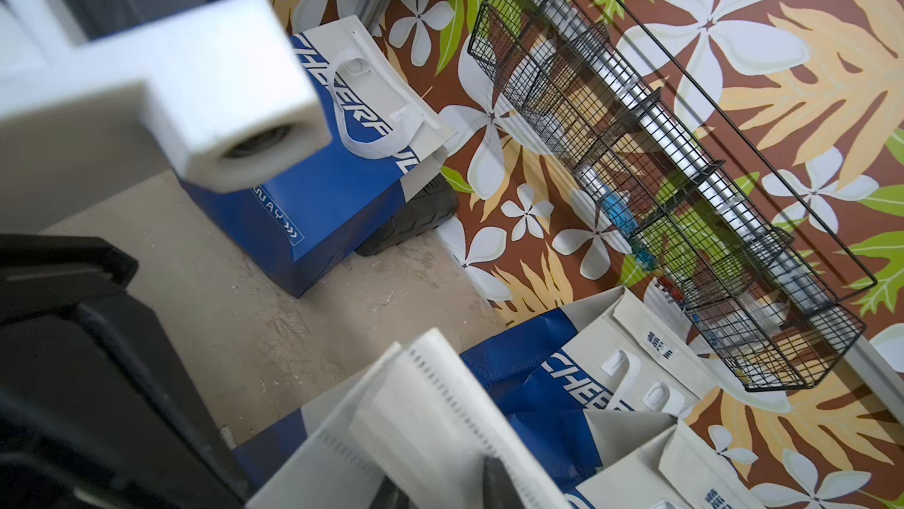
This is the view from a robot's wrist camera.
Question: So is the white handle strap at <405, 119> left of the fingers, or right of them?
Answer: For the white handle strap at <405, 119>, it's left.

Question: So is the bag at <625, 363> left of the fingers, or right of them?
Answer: For the bag at <625, 363>, it's right.

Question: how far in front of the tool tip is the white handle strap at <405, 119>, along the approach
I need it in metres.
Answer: Roughly 0.361 metres.

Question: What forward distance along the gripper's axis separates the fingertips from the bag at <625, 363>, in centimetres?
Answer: Close to 23.7 centimetres.

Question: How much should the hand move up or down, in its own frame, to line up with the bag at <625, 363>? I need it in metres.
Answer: You'd move 0.150 metres down.

